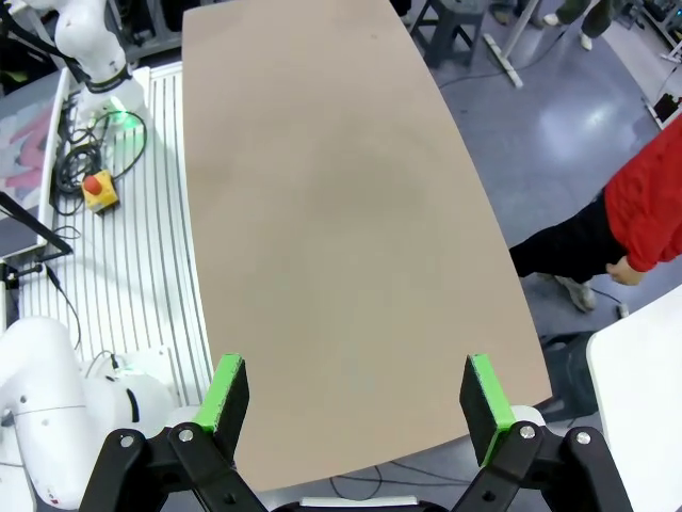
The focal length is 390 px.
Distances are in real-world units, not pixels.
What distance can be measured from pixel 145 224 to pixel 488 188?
1607 mm

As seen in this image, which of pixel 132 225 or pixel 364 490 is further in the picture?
pixel 364 490

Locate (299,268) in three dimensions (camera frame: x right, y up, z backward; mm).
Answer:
(-76, -4, -683)

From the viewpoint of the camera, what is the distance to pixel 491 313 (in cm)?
69.7

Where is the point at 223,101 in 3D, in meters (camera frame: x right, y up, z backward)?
(-0.266, 0.365, -0.780)

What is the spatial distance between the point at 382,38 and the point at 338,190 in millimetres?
489

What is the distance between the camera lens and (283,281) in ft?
2.21

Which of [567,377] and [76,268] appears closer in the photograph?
[76,268]

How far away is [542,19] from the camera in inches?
94.51

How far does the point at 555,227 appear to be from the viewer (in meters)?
1.23

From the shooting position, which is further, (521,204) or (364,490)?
(521,204)

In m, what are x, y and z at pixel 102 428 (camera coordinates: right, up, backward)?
(-0.326, -0.220, -0.420)

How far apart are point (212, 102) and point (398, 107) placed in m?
0.42

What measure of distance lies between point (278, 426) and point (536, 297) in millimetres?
1515

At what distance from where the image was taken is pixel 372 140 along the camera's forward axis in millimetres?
782

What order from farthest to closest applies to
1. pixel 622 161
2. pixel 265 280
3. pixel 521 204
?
pixel 622 161 > pixel 521 204 > pixel 265 280

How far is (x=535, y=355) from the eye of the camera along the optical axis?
0.68 meters

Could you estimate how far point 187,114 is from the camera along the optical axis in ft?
2.50

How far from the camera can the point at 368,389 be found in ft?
2.07

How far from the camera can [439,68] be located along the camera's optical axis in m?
2.08

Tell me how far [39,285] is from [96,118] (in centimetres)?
45.4

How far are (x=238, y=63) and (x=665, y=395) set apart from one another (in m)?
1.35

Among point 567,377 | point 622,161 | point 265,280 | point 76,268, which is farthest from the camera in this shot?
point 622,161
